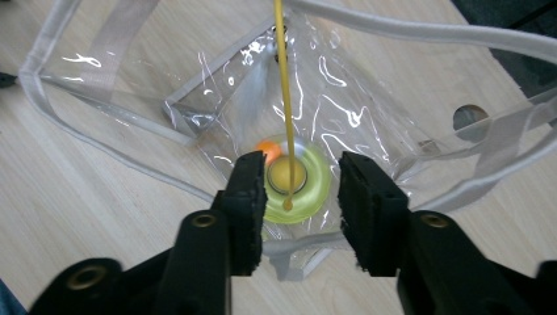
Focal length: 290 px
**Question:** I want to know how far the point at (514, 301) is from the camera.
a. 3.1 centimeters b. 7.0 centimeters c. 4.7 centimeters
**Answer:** c

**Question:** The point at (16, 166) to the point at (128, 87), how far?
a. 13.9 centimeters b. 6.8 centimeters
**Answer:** a

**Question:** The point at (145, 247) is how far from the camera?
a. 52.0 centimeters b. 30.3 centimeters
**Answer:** b

